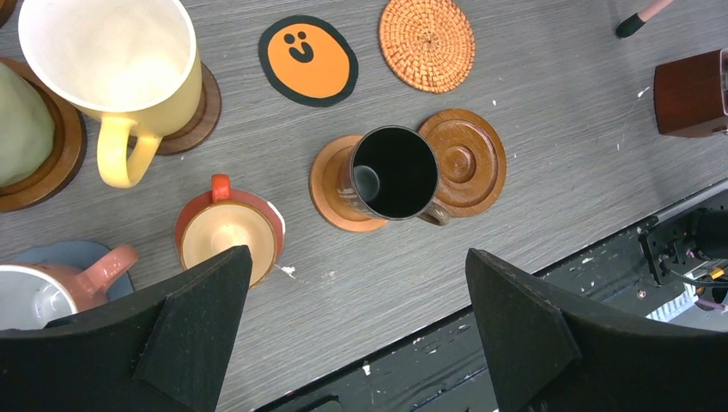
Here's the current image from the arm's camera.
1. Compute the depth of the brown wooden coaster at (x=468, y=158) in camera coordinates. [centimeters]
37.7 cm
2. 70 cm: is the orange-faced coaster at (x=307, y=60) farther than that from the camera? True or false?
false
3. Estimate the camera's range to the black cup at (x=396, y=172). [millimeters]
310 mm
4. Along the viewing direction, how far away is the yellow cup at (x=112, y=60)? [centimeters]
25.7 cm
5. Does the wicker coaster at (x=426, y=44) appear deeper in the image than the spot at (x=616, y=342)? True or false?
true
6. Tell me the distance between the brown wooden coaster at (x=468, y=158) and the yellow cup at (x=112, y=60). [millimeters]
312 mm
